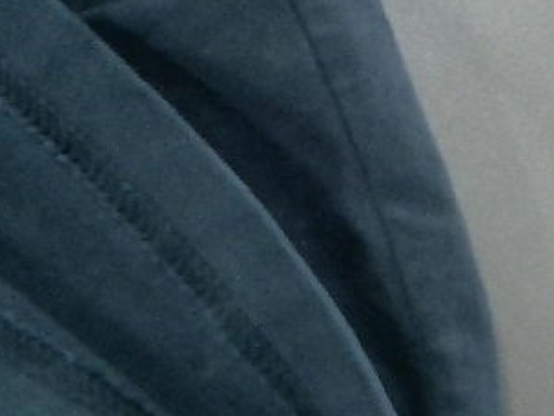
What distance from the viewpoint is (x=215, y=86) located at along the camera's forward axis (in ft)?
0.53

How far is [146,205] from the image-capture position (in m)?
0.15

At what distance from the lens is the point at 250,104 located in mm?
162

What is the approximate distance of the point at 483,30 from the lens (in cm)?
16.2

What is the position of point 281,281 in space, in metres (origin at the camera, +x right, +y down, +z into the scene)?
(0.001, 0.013, 0.151)

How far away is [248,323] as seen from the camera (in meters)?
0.15

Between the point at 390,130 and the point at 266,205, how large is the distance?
0.03 m

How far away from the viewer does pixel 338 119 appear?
15.8 centimetres

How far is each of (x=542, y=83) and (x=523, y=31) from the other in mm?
11

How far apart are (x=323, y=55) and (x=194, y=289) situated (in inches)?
1.94

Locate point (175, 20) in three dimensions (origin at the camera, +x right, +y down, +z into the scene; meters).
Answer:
(-0.019, -0.036, 0.161)

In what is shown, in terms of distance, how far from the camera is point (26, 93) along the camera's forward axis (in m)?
0.16

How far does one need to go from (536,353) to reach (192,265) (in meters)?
0.07

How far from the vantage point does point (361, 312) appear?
0.525ft

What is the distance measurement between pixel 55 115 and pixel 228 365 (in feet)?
0.18

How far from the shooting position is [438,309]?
0.511 ft

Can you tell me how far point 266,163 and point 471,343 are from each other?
0.168 feet

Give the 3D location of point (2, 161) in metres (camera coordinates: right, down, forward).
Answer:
(-0.050, -0.009, 0.158)
